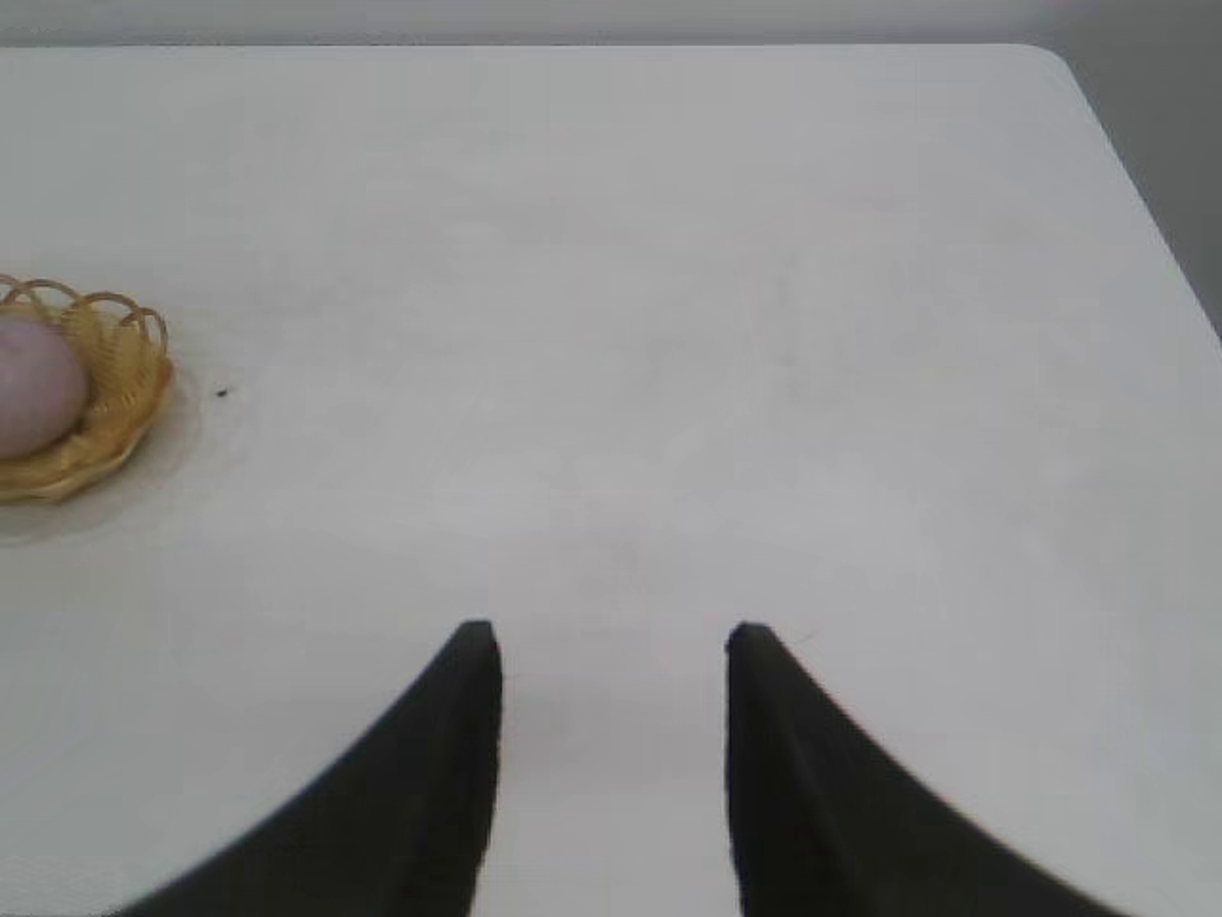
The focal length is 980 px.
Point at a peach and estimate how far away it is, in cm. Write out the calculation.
Location: (33, 379)
Opposite edges: (43, 321), (43, 446)
Size in pixels = 446 - 321 = 125 px
True size ~ 4.9 cm
Depth = focal length * true size / size in pixels = 980 * 4.9 / 125 = 38.4 cm
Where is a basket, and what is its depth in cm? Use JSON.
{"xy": [121, 383], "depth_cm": 39.1}
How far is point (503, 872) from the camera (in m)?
0.292
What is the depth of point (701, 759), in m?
0.311
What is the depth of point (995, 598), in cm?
34.6
